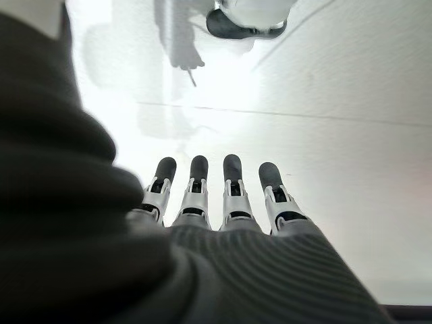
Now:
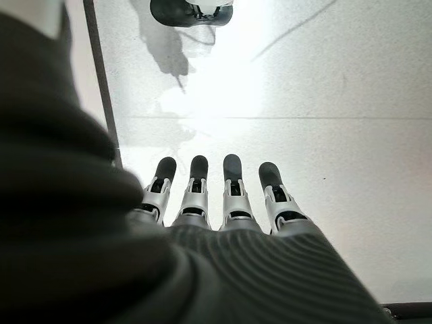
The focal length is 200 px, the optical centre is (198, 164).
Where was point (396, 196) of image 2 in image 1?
[316, 209]
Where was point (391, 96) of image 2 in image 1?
[309, 117]
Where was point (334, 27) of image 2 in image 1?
[257, 47]
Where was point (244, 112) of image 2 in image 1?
[177, 118]
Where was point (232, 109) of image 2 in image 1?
[166, 114]
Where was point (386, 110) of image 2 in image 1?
[305, 129]
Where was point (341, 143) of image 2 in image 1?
[265, 156]
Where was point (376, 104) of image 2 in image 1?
[296, 123]
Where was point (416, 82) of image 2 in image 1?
[333, 105]
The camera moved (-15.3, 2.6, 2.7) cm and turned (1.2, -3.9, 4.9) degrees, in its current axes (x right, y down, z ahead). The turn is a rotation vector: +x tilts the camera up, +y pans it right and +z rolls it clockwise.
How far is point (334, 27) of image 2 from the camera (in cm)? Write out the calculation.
Same point in image 1: (257, 47)
Lens distortion: small
Corrected for the turn = (257, 47) rotated by (-1.2, 3.9, -4.9) degrees = (261, 45)
Parallax in x = 261 - 334 = -73 px
Pixels from centre = 261 - 198 = 63 px
Depth = (focal length * move right - pixels from centre * move ahead) / parallax = (200 * (-15.3) - 63 * 2.7) / (-73) = (-3060 - 170.1) / (-73) = -3230.1 / (-73) = 44.2 cm
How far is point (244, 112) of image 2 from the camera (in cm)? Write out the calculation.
Same point in image 1: (177, 118)
Lens distortion: small
Corrected for the turn = (177, 118) rotated by (-1.2, 3.9, -4.9) degrees = (187, 124)
Parallax in x = 187 - 244 = -57 px
Pixels from centre = 187 - 198 = -11 px
Depth = (focal length * move right - pixels from centre * move ahead) / parallax = (200 * (-15.3) - (-11) * 2.7) / (-57) = (-3060 - (-29.7)) / (-57) = -3030.3 / (-57) = 53.2 cm
